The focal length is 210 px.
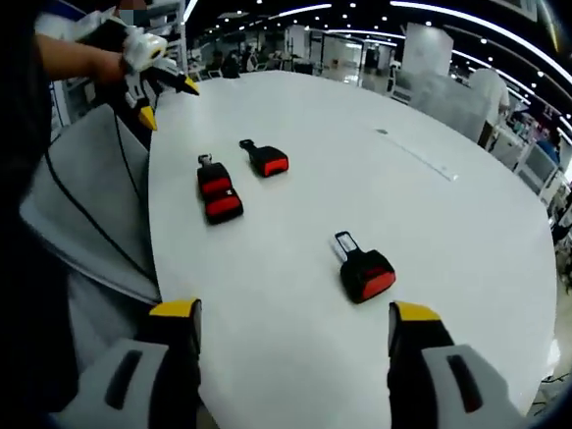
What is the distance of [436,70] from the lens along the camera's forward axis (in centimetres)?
264.7

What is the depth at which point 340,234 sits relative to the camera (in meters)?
0.260

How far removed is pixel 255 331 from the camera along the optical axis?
0.587 feet

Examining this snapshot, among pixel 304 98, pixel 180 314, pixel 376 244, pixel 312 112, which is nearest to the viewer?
pixel 180 314

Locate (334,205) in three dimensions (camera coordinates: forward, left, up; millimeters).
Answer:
(303, -71, 13)

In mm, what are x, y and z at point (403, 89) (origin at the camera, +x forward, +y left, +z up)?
(1988, -1508, 1588)

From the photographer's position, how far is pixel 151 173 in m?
0.370

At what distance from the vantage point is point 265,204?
0.993ft

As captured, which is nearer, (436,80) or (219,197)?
(219,197)

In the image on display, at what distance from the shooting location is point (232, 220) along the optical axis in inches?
11.03

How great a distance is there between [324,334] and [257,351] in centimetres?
6.7

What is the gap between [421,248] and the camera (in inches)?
9.68

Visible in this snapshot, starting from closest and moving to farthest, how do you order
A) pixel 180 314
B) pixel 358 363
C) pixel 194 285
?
pixel 180 314 < pixel 358 363 < pixel 194 285

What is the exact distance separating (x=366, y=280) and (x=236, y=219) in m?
0.184

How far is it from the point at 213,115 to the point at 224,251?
0.551m

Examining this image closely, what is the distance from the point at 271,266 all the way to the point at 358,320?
11.4cm

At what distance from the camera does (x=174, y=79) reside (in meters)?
0.295

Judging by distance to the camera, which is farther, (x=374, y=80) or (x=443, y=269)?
(x=374, y=80)

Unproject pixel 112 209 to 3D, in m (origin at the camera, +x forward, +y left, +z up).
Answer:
(0.223, 0.252, 0.006)

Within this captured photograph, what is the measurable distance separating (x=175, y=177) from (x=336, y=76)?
563.4 centimetres

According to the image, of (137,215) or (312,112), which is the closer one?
(137,215)

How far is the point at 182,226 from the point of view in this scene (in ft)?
0.887

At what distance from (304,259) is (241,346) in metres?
0.121
